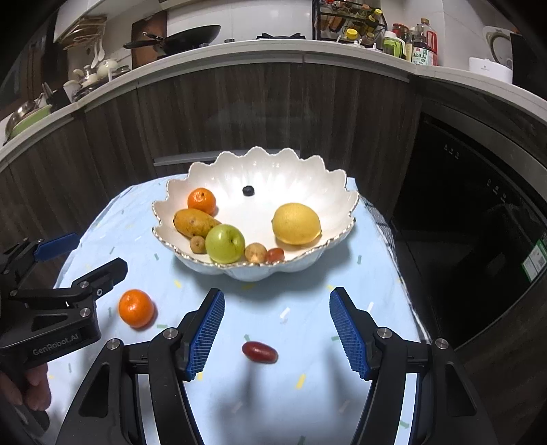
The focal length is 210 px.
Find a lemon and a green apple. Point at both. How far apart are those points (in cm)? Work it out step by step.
Lemon: at (296, 223), depth ≈ 24.7 cm
Green apple: at (225, 243), depth ≈ 23.2 cm
Gap across the image ≈ 8.4 cm
Depth gap = 24.7 - 23.2 = 1.5 cm
Total distance = √(gap across the image² + depth gap²) = √(8.4² + 1.5²) = 8.5 cm
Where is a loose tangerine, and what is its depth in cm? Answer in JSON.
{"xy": [135, 307], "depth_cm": 18.2}
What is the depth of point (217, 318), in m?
0.101
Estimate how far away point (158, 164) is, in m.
0.716
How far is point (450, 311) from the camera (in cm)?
39.7
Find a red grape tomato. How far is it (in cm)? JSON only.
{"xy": [259, 352], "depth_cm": 17.2}
